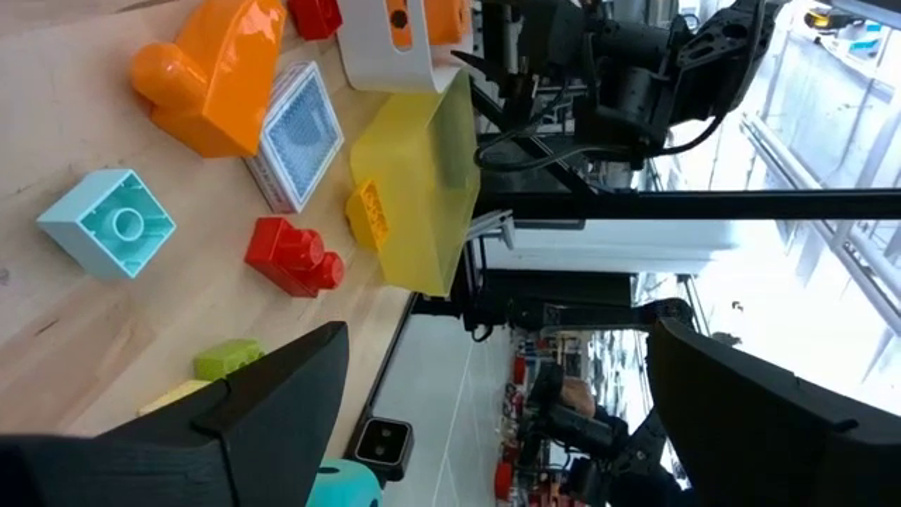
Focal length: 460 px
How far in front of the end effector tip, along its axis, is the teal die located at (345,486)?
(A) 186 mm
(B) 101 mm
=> (B) 101 mm
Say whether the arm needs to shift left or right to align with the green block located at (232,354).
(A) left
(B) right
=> (A) left
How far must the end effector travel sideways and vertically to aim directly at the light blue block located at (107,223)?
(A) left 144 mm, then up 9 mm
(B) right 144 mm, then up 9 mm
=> (A) left 144 mm, then up 9 mm
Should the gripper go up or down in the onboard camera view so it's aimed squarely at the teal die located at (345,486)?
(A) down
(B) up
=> (A) down
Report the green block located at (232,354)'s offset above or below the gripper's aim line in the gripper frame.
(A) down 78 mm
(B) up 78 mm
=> (A) down 78 mm
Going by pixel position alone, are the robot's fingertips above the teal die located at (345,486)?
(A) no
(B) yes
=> (B) yes
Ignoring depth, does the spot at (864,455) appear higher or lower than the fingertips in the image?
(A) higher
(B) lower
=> (B) lower
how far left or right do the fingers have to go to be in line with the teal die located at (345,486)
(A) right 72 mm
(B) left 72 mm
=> (B) left 72 mm
